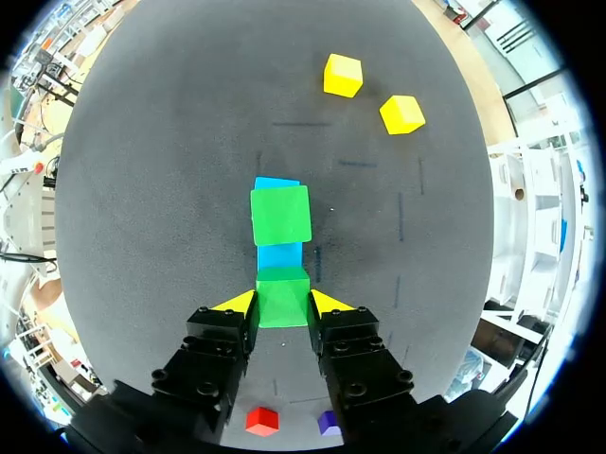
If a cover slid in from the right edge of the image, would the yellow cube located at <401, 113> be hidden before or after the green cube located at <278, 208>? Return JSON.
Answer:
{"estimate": "before"}
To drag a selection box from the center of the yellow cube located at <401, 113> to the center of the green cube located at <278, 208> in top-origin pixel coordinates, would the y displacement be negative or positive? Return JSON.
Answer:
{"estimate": "positive"}
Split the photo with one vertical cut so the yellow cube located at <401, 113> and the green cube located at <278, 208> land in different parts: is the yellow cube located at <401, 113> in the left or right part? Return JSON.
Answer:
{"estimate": "right"}
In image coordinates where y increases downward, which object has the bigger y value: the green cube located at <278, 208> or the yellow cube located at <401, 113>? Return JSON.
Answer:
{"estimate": "the green cube"}
